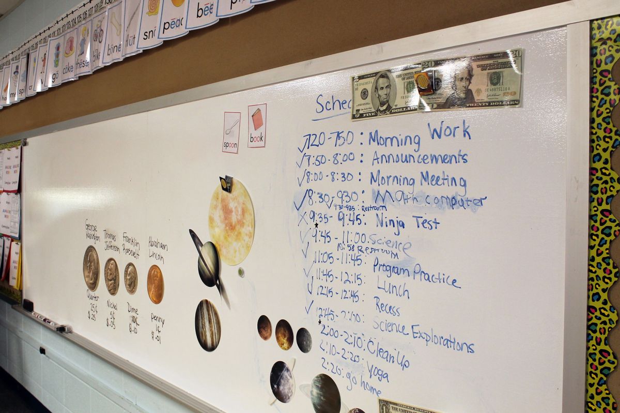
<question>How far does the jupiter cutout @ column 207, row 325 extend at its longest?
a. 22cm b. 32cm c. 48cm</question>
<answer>a</answer>
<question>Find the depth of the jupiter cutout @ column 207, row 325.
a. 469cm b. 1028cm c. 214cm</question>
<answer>c</answer>
